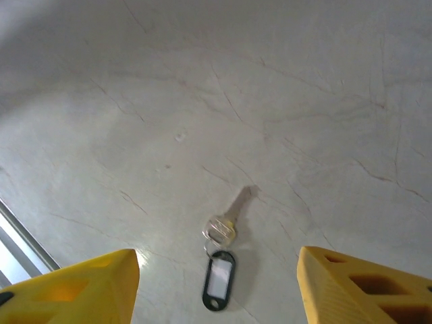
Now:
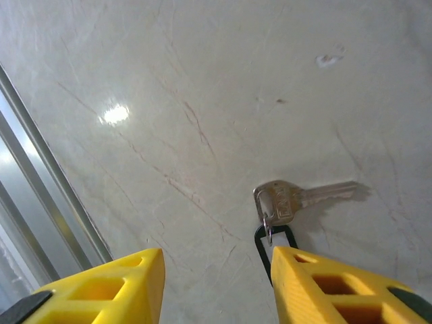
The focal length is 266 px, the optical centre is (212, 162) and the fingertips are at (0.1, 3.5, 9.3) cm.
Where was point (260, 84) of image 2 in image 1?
[154, 163]
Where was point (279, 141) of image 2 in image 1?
[177, 188]
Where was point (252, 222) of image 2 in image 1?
[187, 246]
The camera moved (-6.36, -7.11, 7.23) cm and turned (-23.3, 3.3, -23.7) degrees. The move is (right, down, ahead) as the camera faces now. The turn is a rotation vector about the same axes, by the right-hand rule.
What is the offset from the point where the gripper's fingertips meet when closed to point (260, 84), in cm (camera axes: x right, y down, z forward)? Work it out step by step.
In image 1: (154, 163)
Lens distortion: small
Without the rotation = (154, 163) rotated by (23.3, -3.3, 23.7) degrees = (160, 20)
Disparity in x = 160 - 260 = -100 px
Pixels from centre = 160 - 212 = -52 px
Depth = (focal length * move right - pixels from centre * move ahead) / disparity = (266 * (-6.36) - (-52) * 7.23) / (-100) = (-1691.76 - (-375.96)) / (-100) = -1315.8 / (-100) = 13.2 cm
Right of the camera = (x - centre x) * depth / focal length = (260 - 212) * 13.2 / 266 = 2.4 cm
Down from the camera = (y - centre y) * depth / focal length = (84 - 162) * 13.2 / 266 = -3.9 cm
From the fingertips = (right, down, depth) - fingertips = (2.4, -3.9, 13.2) - (0.1, 3.5, 9.3) = (2.3, -7.4, 3.9) cm
Is that point where the fingertips would close? no
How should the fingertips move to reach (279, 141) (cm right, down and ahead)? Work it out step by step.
In image 1: (177, 188)
Lens distortion: small
Without the rotation = (177, 188) rotated by (23.3, -3.3, 23.7) degrees = (174, 59)
Disparity in x = 174 - 279 = -105 px
Pixels from centre = 174 - 212 = -38 px
Depth = (focal length * move right - pixels from centre * move ahead) / disparity = (266 * (-6.36) - (-38) * 7.23) / (-105) = (-1691.76 - (-274.74)) / (-105) = -1417.02 / (-105) = 13.5 cm
Right of the camera = (x - centre x) * depth / focal length = (279 - 212) * 13.5 / 266 = 3.4 cm
Down from the camera = (y - centre y) * depth / focal length = (141 - 162) * 13.5 / 266 = -1.1 cm
From the fingertips = (right, down, depth) - fingertips = (3.4, -1.1, 13.5) - (0.1, 3.5, 9.3) = (3.3, -4.6, 4.2) cm
Is that point where the fingertips would close? no
